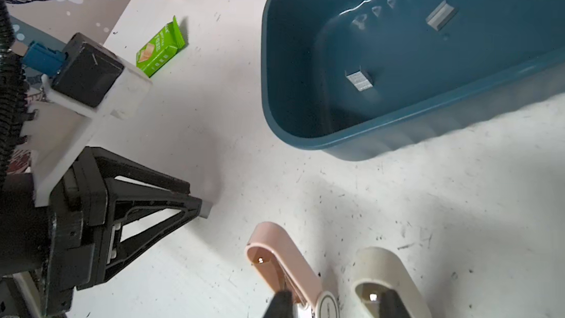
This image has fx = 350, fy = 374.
Query: Cropping steadily from the left border, which object starts losing pixels first: the pink stapler located at 277,258 or the cream stapler located at 388,274?
Result: the pink stapler
Query: Would it be a mistake to describe the pink stapler located at 277,258 as being to the left of the cream stapler located at 388,274 in this photo?
Result: no
